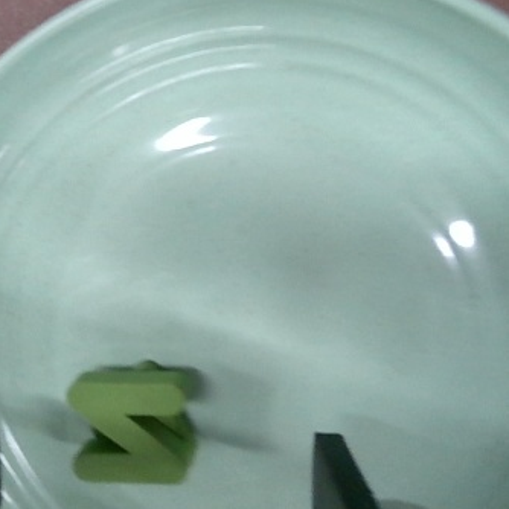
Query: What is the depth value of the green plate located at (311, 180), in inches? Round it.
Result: 6 inches or so.
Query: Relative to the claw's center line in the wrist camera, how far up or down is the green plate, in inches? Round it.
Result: That's 3 inches up, gripper frame.
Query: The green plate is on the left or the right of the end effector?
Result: Right for the green plate.
